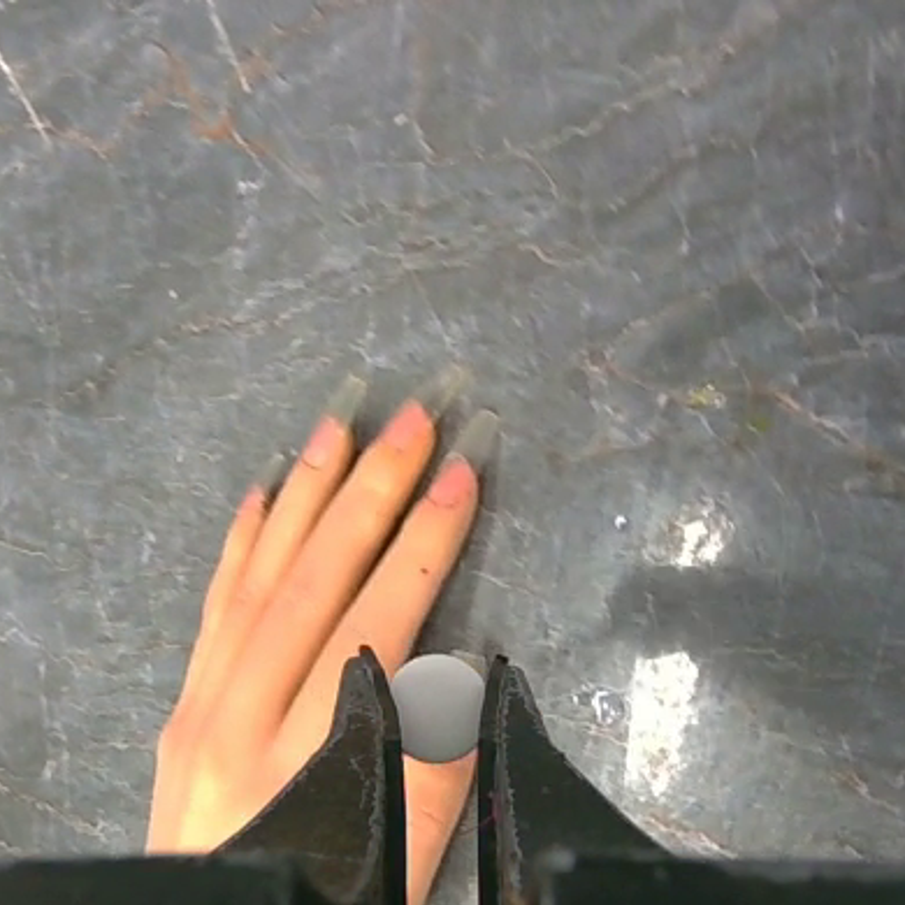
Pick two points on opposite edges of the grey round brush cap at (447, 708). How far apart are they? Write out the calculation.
Actual size ≈ 1.2 cm
Edges: (397, 708), (481, 708)
Size in pixels = 481 - 397 = 84 px
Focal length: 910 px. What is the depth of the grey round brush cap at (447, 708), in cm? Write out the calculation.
Depth = focal length · actual size / size in pixels = 910 · 1.2 / 84 = 13.0 cm
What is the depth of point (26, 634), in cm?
31.7
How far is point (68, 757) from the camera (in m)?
0.310
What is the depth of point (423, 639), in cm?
21.0
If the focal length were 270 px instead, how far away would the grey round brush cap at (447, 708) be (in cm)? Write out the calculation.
Depth = focal length · actual size / size in pixels = 270 · 1.2 / 84 = 3.9 cm
